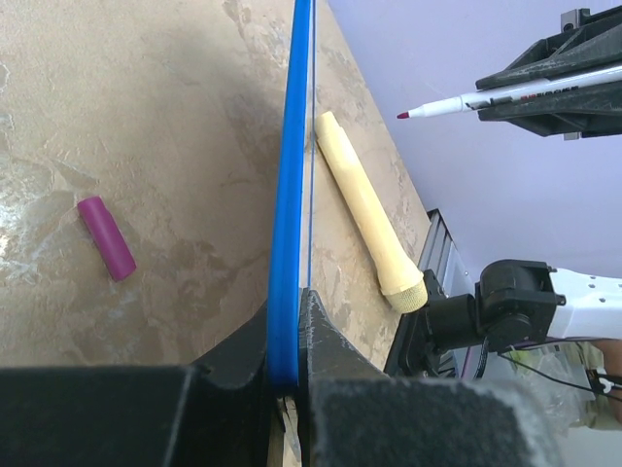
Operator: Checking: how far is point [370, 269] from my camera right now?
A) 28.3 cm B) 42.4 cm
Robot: B
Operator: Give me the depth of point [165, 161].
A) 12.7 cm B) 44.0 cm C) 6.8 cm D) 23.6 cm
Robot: D
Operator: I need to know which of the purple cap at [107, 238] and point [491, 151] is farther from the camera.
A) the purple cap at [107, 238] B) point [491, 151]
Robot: B
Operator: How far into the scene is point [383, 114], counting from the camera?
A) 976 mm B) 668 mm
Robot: B
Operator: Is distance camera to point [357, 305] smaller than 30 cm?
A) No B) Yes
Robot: A
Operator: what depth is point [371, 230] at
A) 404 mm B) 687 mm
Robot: A
